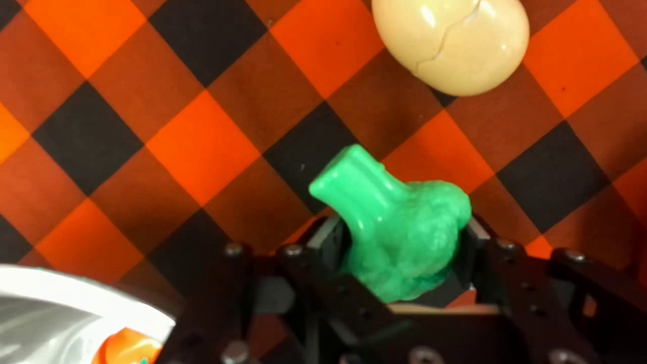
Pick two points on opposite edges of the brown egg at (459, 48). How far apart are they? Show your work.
Actual size ≈ 5.2 cm
Edges: (387, 48), (526, 48)
Size in the image = 526 - 387 = 139 px
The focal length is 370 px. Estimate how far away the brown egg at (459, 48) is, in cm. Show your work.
Distance = focal length · actual size / size in the image = 370 · 5.2 / 139 = 13.8 cm
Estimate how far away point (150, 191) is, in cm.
18.9
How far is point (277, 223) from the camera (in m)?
0.191
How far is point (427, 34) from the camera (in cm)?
13.5
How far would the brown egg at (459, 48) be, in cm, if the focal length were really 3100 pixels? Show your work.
Distance = focal length · actual size / size in the image = 3100 · 5.2 / 139 = 116.0 cm
